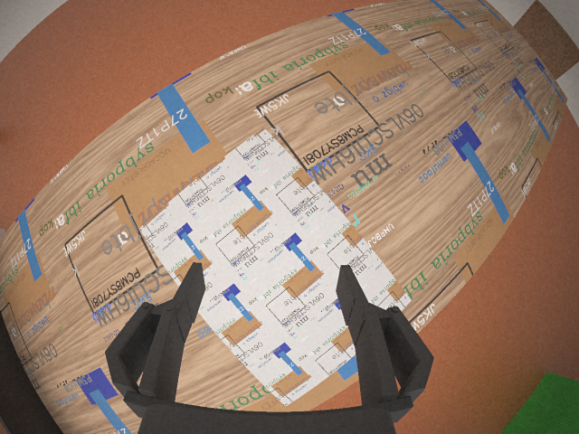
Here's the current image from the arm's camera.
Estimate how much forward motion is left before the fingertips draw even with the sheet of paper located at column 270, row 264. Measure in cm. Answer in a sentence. Counting only the direction the gripper points, the sheet of paper located at column 270, row 264 is ahead of the jaw tips by 10.0 centimetres.
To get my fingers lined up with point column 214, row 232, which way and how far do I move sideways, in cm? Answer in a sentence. Measured sideways from the fingers, the position of point column 214, row 232 is 6.8 centimetres to the left.
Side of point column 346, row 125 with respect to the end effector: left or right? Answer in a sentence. To line up with point column 346, row 125, the gripper must shift right.
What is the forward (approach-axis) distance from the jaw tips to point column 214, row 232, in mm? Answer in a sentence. Moving straight along its axis, the tool tip reaches the level of point column 214, row 232 after 120 millimetres.
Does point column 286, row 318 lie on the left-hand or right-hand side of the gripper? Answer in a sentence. The lateral correction needed for point column 286, row 318 is to the right.
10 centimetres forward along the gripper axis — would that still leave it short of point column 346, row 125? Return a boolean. true
